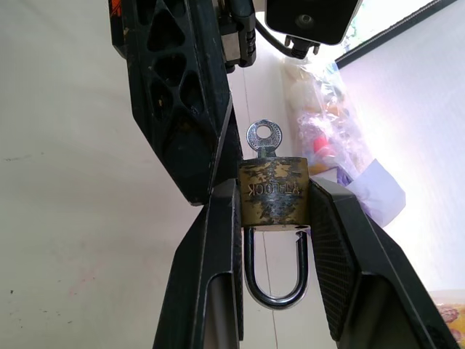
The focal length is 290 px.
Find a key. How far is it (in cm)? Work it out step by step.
Pixel: (265, 139)
Edges: (246, 138), (282, 138)
Span in the image = 282 - 246 = 36 px
Physical span ≈ 1.3 cm
Distance from the camera = focal length · physical span / span in the image = 290 · 1.3 / 36 = 10.5 cm
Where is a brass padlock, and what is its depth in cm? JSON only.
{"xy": [274, 190], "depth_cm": 9.3}
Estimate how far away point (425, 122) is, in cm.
67.2
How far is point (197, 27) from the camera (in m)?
0.081
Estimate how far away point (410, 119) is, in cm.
69.7
